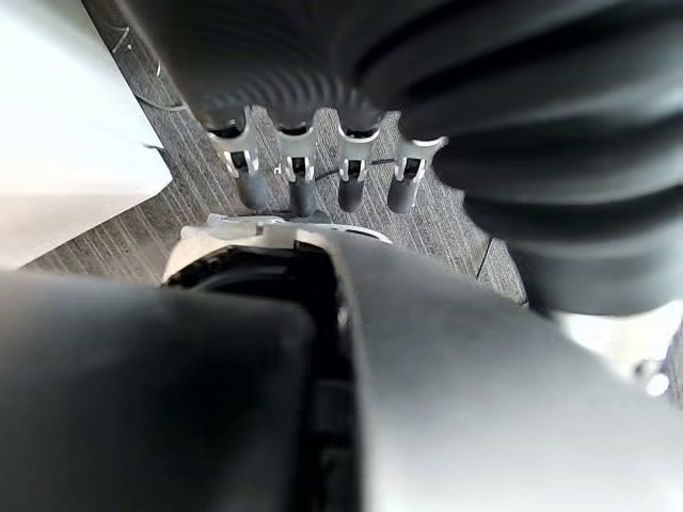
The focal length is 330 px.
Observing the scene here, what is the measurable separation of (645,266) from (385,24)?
0.074 metres

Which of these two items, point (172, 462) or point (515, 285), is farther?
point (515, 285)

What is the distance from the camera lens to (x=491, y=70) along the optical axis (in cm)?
5.1

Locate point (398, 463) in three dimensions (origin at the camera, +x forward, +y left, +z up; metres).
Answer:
(0.040, -0.006, -0.023)

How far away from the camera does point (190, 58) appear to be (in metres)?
0.067

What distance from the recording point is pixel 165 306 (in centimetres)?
4.6

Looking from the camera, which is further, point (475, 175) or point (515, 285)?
point (515, 285)

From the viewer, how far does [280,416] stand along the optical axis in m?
0.036

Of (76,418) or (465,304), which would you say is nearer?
(76,418)

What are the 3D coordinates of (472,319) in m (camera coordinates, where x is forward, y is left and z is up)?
(0.072, -0.026, -0.009)

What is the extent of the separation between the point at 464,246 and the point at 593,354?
64.4 cm

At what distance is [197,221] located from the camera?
68.0 cm

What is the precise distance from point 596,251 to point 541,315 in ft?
0.114

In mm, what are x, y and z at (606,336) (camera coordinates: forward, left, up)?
(93, -71, -17)

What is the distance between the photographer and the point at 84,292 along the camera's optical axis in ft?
0.143

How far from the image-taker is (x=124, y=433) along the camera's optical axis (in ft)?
0.096

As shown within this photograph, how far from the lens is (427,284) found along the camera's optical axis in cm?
7.7

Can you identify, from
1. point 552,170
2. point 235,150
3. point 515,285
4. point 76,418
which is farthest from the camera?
point 515,285

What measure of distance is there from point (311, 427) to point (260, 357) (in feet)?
0.034

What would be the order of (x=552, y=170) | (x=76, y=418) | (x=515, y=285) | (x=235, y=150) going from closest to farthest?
(x=76, y=418) → (x=552, y=170) → (x=235, y=150) → (x=515, y=285)

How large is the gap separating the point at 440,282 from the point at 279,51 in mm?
62

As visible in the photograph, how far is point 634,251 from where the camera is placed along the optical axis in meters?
0.066

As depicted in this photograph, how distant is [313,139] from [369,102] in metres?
0.078
